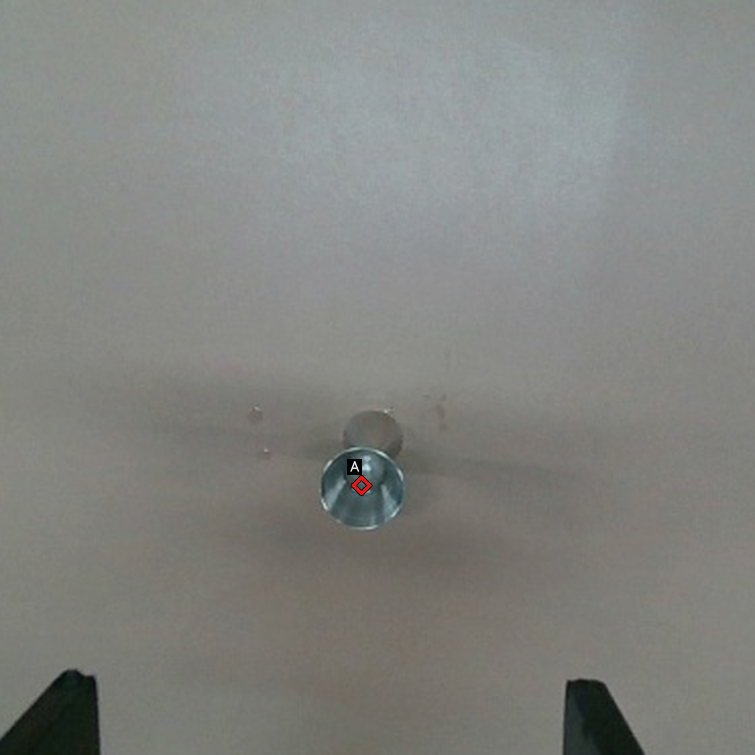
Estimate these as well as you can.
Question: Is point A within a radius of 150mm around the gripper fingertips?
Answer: no

